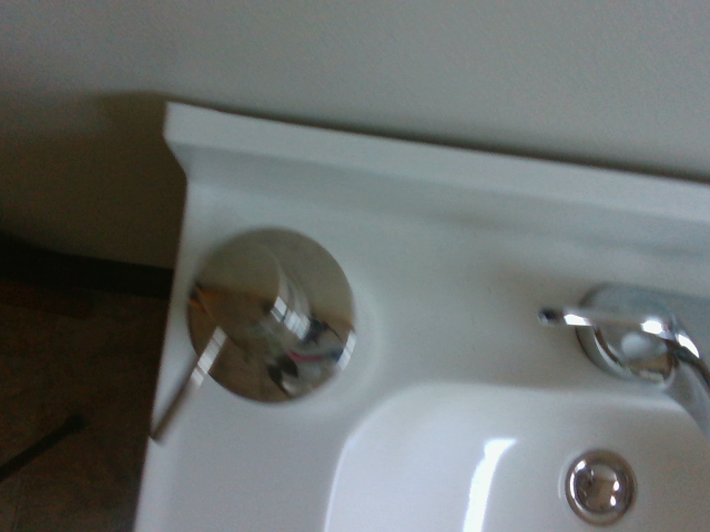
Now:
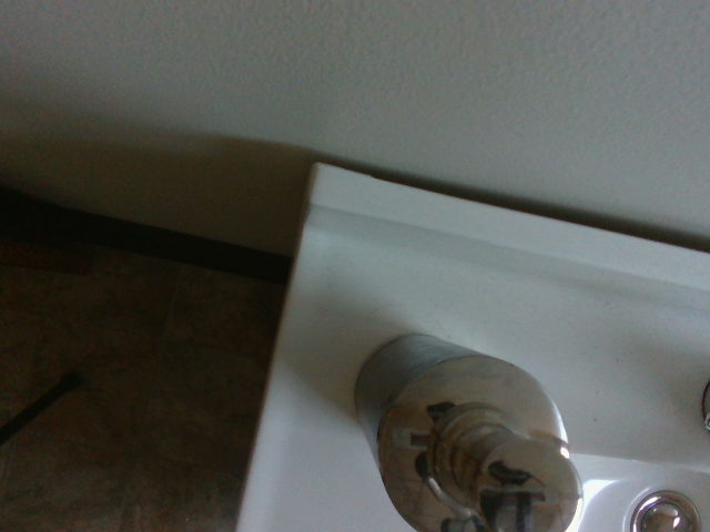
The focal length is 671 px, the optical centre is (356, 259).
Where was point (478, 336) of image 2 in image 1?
[355, 272]
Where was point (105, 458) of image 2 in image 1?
[110, 499]
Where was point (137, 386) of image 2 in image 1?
[138, 425]
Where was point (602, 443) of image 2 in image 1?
[479, 366]
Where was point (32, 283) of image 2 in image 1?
[36, 330]
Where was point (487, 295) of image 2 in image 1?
[362, 234]
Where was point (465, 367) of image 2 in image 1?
[255, 236]
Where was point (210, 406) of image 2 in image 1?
hidden
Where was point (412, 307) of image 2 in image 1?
hidden
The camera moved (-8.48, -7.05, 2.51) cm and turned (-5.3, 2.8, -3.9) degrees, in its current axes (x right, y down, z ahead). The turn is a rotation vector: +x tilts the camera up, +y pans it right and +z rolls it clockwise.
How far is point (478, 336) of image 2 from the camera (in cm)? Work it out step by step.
Match in image 1: (355, 272)
Lens distortion: small
With the camera's turn undone = (355, 272) rotated by (5.3, -2.8, 3.9) degrees = (323, 209)
Disparity in x = 323 - 478 = -155 px
Pixels from centre = 323 - 356 = -33 px
Depth = (focal length * move right - pixels from centre * move ahead) / disparity = (671 * (-8.48) - (-33) * 2.51) / (-155) = (-5690.08 - (-82.83)) / (-155) = -5607.25 / (-155) = 36.2 cm
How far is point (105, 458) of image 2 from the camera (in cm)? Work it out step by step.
Match in image 1: (110, 499)
Lens distortion: small
With the camera's turn undone = (110, 499) rotated by (5.3, -2.8, 3.9) degrees = (66, 417)
Disparity in y = 417 - 458 = -41 px
Pixels from centre = 417 - 259 = 158 px
Depth = (focal length * move down - pixels from centre * move ahead) / disparity = (671 * (-7.05) - 158 * 2.51) / (-41) = (-4730.55 - 396.58) / (-41) = -5127.13 / (-41) = 125.1 cm
